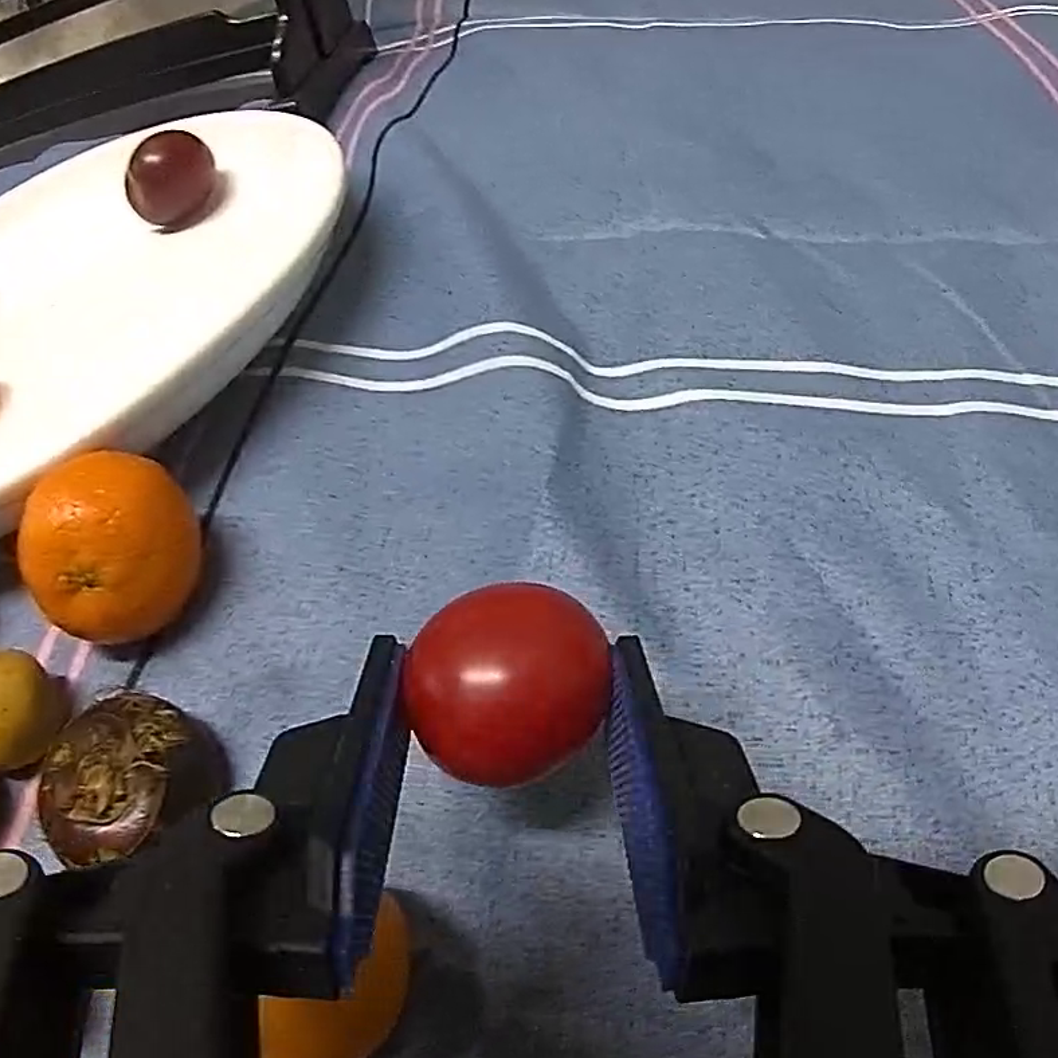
Question: If the round orange citrus fruit near 112,553 drifted to the left in the image, would it gain clearance from the dark red fruit near 506,674?
A: yes
B: no
Answer: A

Question: If the round orange citrus fruit near 112,553 and the dark red fruit near 506,674 were slid sideways until both sat on one line of sight from the camera, which would be hidden behind the other, the dark red fruit near 506,674 or the round orange citrus fruit near 112,553?
A: the round orange citrus fruit
B: the dark red fruit
Answer: A

Question: Which direction, left or right, should a viewer glance to move from the dark red fruit near 506,674 over to the round orange citrus fruit near 112,553 in this picture?
A: left
B: right
Answer: A

